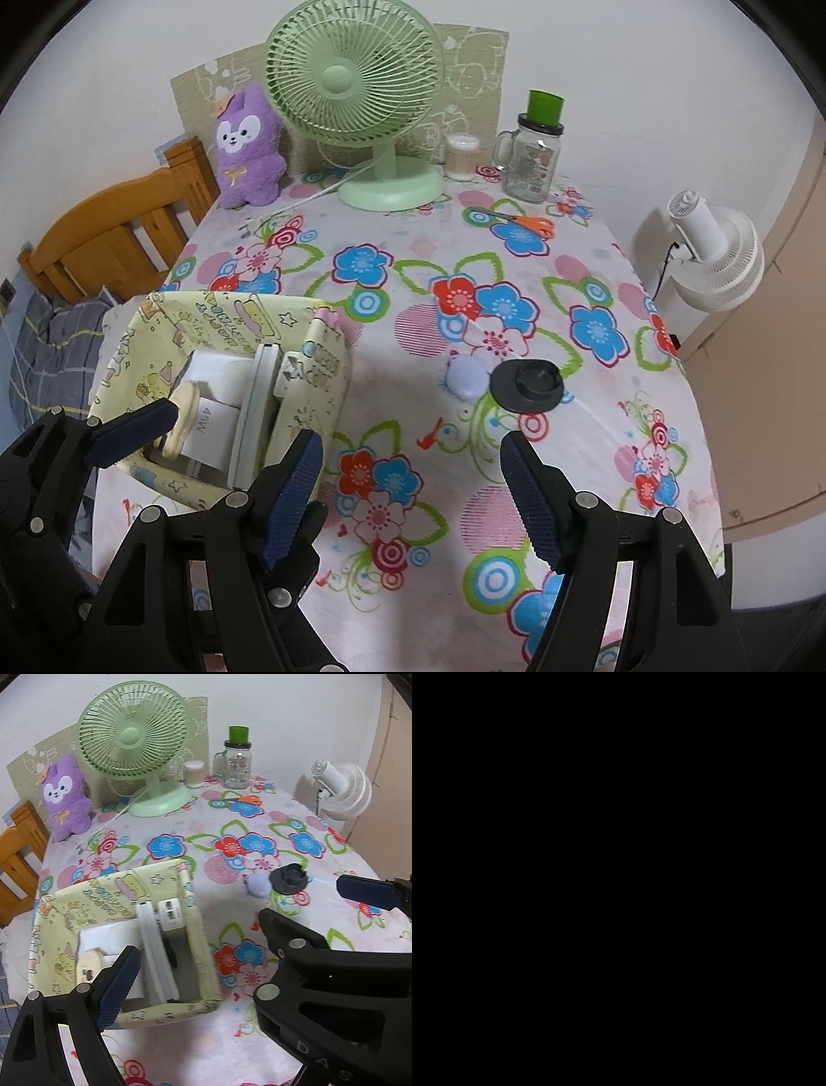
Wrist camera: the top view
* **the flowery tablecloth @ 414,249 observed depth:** 15.0 inches
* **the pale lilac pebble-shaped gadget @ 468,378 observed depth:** 10.9 inches
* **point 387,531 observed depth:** 8.5 inches
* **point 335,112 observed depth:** 10.8 inches
